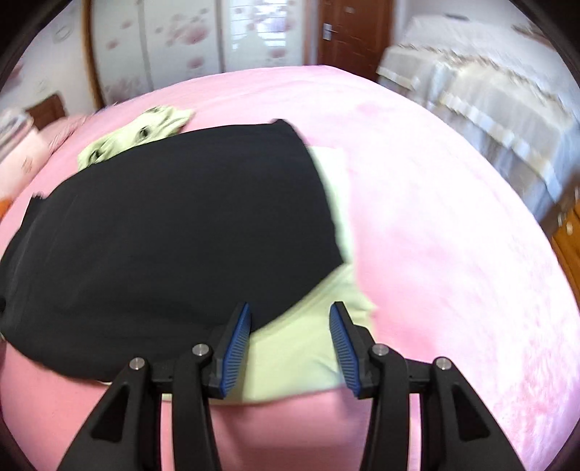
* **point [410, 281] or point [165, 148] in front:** point [410, 281]
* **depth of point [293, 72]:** 762 mm
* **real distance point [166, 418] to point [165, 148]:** 269 mm
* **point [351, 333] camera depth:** 86 mm
